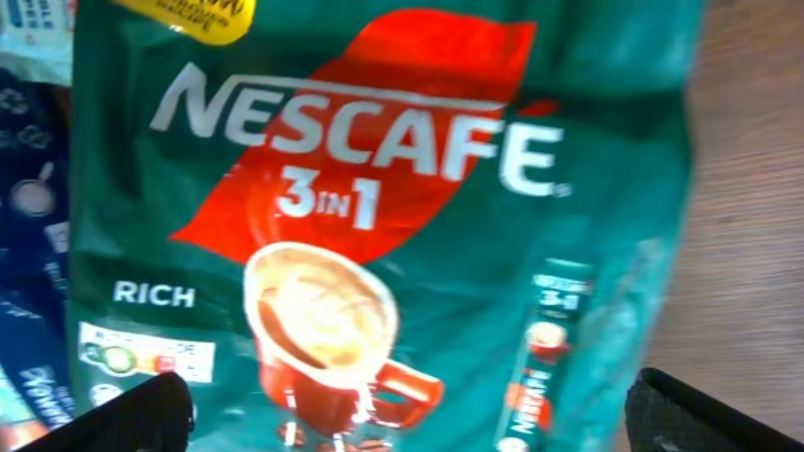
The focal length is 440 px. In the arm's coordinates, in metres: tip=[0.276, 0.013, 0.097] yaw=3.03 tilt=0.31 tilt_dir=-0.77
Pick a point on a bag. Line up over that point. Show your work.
Bag: pixel (380, 174)
Going straight down, the gripper lands at: (447, 320)
Gap right in the image ≈ -0.022 m
Gap up in the image ≈ 0.043 m
Image right, in the arm's axes = (cos(yaw), sin(yaw)) = (cos(3.03), sin(3.03)) = (-0.994, 0.111)
Image up, in the arm's axes = (-sin(yaw), cos(yaw)) = (-0.111, -0.994)
Move = gap right × image right + gap up × image up = -0.022 × (-0.994, 0.111) + 0.043 × (-0.111, -0.994) = (0.017, -0.045) m
New position = tip + move = (0.276, 0.013) + (0.017, -0.045) = (0.293, -0.032) m
Distance to move = √(0.017² + (-0.045)²) = 0.048 m
Lined up to begin with (within 0.02 m)? 0.048 ≥ 0.02, so no
